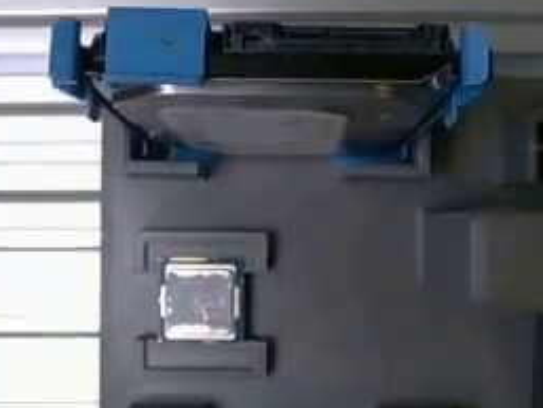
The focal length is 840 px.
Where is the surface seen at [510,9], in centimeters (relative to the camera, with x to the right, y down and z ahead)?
(10.8, -8.7, 37.8)

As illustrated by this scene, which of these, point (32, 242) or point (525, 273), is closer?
point (525, 273)

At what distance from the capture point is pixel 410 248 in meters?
0.367

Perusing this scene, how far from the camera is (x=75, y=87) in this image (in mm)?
231

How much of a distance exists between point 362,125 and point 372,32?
5.9 centimetres

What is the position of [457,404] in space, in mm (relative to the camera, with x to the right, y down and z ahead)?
(82, 89, 365)

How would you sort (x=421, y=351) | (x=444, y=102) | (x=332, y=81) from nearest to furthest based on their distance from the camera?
(x=332, y=81), (x=444, y=102), (x=421, y=351)

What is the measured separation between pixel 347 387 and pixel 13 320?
15.3 cm

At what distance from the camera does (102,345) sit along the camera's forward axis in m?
0.368

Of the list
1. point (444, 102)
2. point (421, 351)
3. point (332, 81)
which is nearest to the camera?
point (332, 81)

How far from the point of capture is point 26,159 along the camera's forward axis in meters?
0.379

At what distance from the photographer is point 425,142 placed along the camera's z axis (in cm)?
33.2

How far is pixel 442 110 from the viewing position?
0.254m

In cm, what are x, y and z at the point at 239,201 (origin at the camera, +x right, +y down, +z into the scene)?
(-1.4, -0.1, 36.8)

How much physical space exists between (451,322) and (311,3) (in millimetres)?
156

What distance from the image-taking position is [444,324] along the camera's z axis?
1.201 feet

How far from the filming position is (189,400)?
36.4cm

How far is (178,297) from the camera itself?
35.7cm

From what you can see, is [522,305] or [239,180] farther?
[239,180]

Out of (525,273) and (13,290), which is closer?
(525,273)

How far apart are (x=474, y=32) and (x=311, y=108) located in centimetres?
5.4

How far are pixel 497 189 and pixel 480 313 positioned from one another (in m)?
0.056

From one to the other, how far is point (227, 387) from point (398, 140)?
13.5cm
